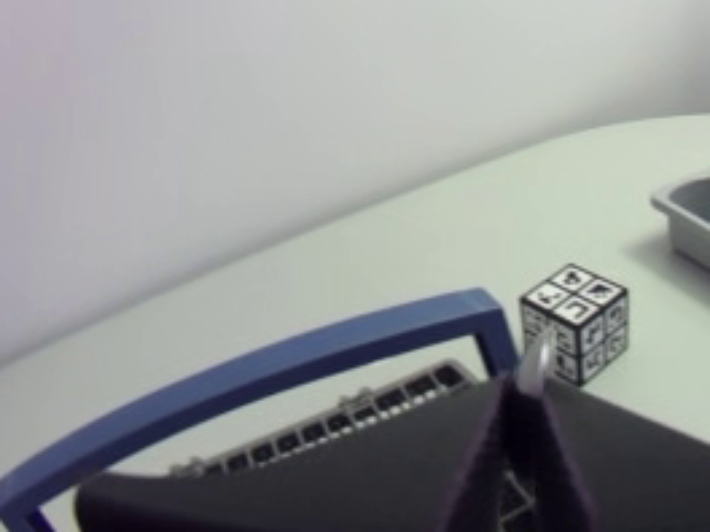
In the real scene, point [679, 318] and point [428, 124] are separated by 0.42 m, point to point.
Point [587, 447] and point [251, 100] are 0.66 m apart.
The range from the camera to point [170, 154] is 0.66 m.
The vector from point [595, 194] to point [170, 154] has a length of 0.49 m.
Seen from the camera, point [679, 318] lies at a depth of 0.46 m.
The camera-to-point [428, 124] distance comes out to 0.77 m.
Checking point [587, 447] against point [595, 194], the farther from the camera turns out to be point [595, 194].
